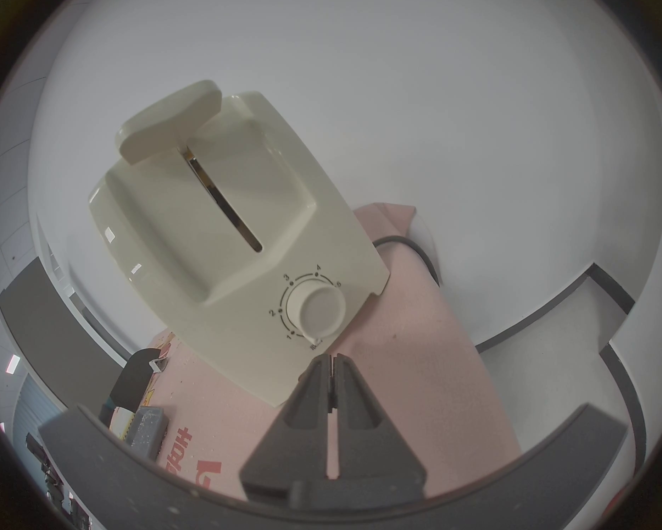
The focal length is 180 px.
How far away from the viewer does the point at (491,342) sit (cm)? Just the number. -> 52.3
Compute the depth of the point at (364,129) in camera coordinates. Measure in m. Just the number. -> 0.258
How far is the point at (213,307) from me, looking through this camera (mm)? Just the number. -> 75
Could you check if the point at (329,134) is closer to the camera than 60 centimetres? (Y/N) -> Y
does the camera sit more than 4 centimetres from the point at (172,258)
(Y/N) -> Y
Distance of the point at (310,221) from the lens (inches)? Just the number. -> 3.8
